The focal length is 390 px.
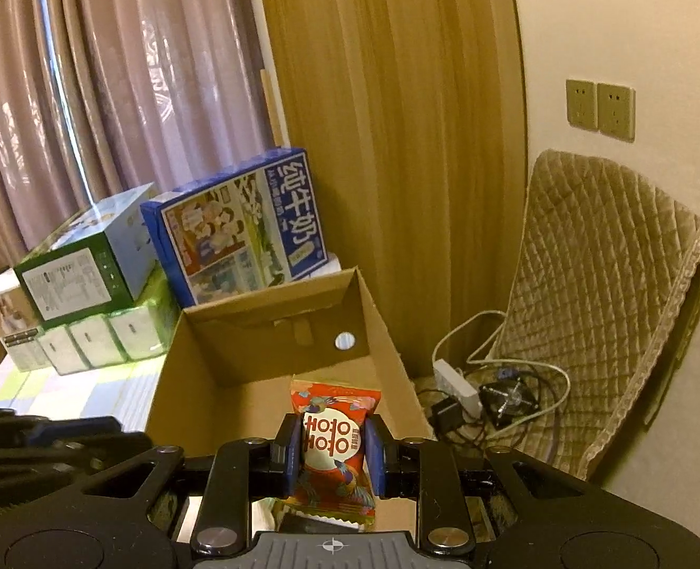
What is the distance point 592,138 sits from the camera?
58.0 centimetres

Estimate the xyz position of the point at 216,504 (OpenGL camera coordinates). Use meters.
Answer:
(-0.025, -0.040, -0.062)

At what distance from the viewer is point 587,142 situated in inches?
23.42

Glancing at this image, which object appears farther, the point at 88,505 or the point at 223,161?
the point at 223,161

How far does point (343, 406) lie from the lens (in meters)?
0.14

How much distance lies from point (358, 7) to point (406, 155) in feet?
1.03

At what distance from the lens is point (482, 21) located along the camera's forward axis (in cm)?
64.1

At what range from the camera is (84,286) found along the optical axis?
0.51m

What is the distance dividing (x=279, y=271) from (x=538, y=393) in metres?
0.59

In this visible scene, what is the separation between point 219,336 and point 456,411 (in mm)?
515

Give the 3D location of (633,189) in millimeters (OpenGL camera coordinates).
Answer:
(419, 153, -464)

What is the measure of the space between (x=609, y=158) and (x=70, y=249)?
2.882 feet

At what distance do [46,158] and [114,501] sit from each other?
177.7 cm

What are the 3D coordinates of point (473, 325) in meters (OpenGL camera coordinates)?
(0.316, -0.099, -0.974)

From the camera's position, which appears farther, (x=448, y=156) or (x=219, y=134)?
(x=219, y=134)

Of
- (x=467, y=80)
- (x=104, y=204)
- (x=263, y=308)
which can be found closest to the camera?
(x=263, y=308)

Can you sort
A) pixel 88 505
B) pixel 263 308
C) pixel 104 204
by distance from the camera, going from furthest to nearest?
pixel 104 204, pixel 263 308, pixel 88 505

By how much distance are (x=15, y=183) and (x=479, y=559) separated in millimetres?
1935

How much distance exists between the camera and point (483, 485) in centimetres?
7.9

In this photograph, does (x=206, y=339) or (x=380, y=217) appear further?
(x=380, y=217)

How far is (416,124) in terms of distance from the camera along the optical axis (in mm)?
728

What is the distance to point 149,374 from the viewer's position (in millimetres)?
549

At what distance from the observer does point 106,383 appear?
21.34 inches
